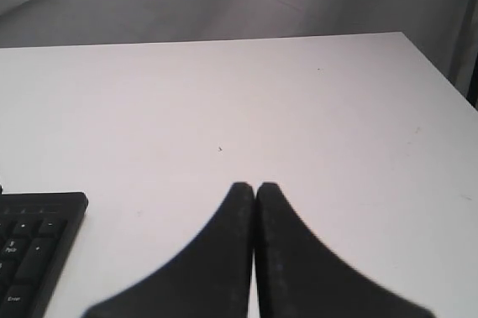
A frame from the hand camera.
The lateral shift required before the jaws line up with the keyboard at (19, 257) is 0.166 meters to the left.
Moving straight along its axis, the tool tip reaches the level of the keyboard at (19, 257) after 0.150 meters.
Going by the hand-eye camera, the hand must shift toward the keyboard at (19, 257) down.
